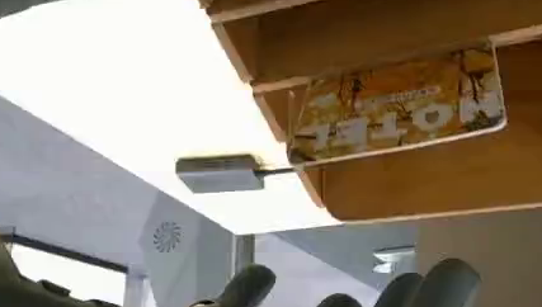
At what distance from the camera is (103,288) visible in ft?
12.56

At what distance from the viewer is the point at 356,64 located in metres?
0.17

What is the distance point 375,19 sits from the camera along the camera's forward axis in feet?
0.56

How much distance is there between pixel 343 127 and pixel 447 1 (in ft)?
0.17

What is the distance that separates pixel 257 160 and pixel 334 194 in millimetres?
294

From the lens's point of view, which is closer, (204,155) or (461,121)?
(461,121)

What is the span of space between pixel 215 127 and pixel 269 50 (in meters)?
0.27

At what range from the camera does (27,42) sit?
1.175 ft

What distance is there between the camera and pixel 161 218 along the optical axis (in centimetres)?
161.7

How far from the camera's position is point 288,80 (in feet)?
0.58

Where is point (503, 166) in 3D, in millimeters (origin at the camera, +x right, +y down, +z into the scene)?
(82, 4, 187)

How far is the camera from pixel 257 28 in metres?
0.19

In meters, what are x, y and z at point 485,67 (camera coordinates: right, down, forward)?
(0.059, -0.024, 0.149)

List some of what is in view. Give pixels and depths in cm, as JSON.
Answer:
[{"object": "card", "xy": [399, 104], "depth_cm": 15.1}]

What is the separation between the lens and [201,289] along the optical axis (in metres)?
1.48

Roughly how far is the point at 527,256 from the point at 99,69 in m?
0.30
